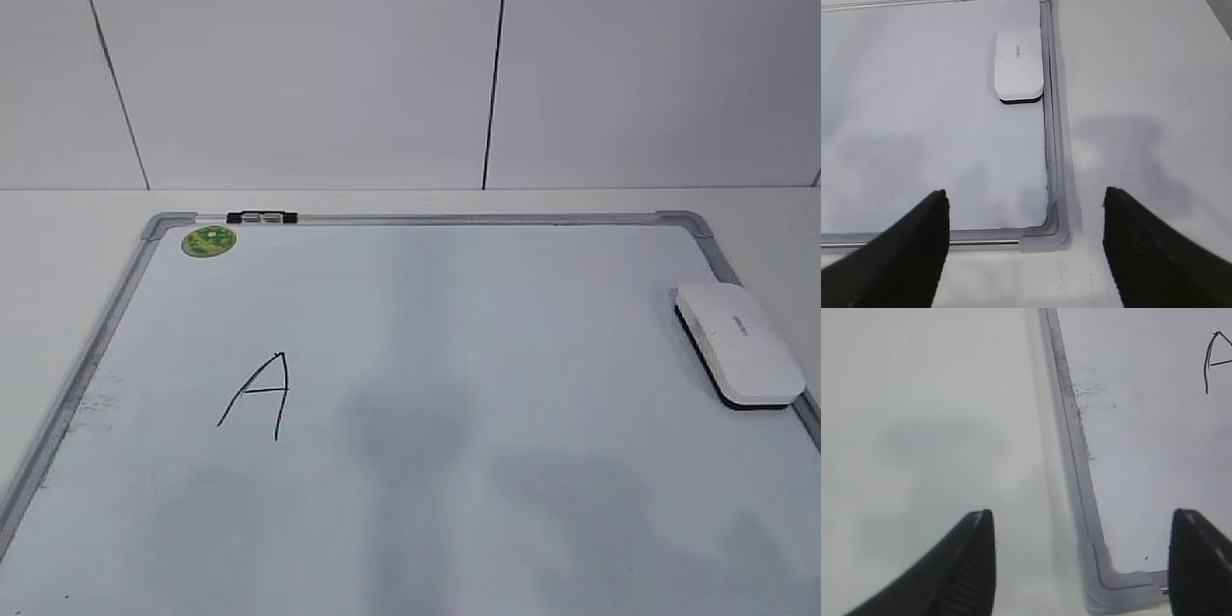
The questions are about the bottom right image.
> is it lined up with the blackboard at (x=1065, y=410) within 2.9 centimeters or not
No
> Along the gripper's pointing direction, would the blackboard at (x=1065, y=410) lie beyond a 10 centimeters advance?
Yes
